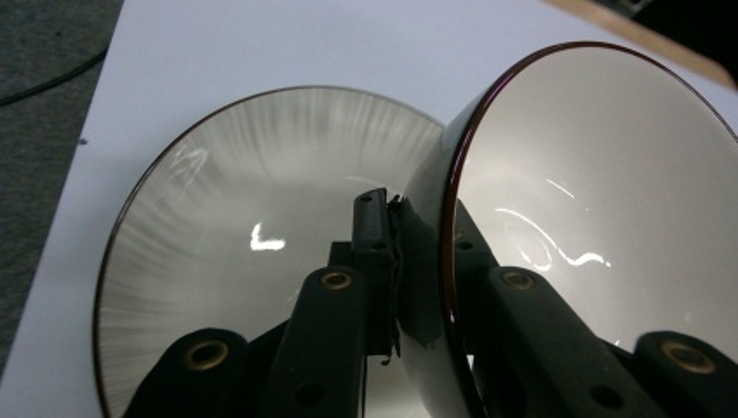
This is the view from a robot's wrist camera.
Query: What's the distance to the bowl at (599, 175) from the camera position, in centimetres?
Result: 16.3 centimetres.
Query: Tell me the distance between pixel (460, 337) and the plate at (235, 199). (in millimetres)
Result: 113 millimetres.
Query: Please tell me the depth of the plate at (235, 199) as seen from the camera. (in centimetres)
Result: 15.4 centimetres.
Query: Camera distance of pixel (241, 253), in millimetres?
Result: 150 millimetres.
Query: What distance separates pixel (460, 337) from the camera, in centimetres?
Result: 7.0 centimetres.
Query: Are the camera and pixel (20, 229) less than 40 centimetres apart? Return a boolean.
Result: False
